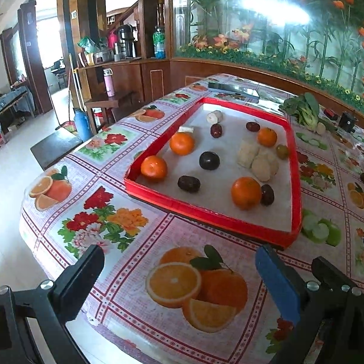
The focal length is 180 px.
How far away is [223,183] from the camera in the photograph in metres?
0.233

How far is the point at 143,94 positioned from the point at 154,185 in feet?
4.831

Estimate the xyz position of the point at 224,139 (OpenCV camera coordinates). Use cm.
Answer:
(7.4, -7.4, 30.6)

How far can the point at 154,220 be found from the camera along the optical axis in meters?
0.193

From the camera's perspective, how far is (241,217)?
195 mm

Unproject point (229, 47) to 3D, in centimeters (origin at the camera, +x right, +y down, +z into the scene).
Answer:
(35.8, -102.2, 107.7)

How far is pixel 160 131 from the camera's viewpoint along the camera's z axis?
32.4 cm

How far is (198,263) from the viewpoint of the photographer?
158 millimetres

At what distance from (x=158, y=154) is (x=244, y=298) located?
0.702 feet

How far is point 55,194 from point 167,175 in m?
0.162

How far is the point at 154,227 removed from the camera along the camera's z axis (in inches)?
7.37

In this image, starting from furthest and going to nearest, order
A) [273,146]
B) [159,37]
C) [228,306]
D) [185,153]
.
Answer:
[159,37]
[273,146]
[185,153]
[228,306]

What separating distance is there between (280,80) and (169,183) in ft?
4.280

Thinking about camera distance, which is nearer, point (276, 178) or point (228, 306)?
point (228, 306)

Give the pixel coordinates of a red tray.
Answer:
(212, 217)

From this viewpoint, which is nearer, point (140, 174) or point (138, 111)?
point (140, 174)

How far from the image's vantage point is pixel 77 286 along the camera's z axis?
0.065 m

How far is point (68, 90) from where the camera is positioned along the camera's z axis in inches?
69.63
